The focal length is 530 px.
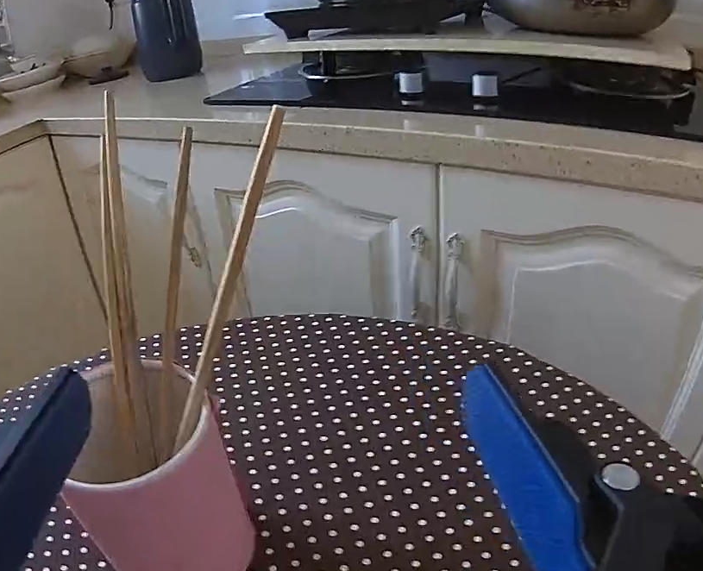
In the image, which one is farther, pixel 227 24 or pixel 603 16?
pixel 227 24

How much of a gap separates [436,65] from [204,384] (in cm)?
62.3

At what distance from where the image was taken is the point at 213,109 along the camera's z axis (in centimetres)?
75.7

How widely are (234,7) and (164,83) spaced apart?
385 millimetres

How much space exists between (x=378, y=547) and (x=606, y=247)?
0.417 metres

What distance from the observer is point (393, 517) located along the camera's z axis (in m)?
0.282

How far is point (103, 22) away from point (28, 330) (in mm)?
1072

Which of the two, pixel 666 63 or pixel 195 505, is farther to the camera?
pixel 666 63

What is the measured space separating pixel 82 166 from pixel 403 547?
0.943m

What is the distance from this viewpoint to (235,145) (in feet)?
2.337

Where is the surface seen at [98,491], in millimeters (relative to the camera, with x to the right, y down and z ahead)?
(-93, 81, 176)

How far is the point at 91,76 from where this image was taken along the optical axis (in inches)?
51.22

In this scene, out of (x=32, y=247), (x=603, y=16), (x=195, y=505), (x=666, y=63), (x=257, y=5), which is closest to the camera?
(x=195, y=505)

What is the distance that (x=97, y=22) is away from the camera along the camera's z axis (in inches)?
57.16

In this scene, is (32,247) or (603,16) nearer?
(603,16)

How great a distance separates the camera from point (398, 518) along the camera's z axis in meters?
0.282

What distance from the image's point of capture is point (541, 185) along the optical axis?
0.536m

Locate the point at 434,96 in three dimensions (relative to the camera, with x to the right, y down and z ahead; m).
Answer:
(0.114, -0.245, 0.665)

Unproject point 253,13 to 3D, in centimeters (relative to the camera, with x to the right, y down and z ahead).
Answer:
(-24.3, -70.7, 124.1)

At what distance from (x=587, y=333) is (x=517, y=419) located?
56.2cm

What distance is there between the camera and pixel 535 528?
0.276ft

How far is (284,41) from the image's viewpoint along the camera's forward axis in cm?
75.0

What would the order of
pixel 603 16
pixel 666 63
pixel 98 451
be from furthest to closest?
pixel 603 16, pixel 666 63, pixel 98 451
